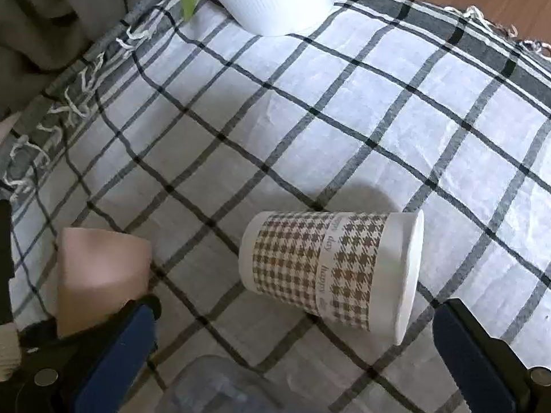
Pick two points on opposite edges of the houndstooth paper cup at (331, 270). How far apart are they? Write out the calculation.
True size: about 5.7 cm
Edge pixels: (331, 212), (331, 322)
Apparent size = 322 - 212 = 110 px
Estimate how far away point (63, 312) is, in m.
0.194
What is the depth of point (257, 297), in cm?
23.0
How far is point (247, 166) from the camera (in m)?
0.268
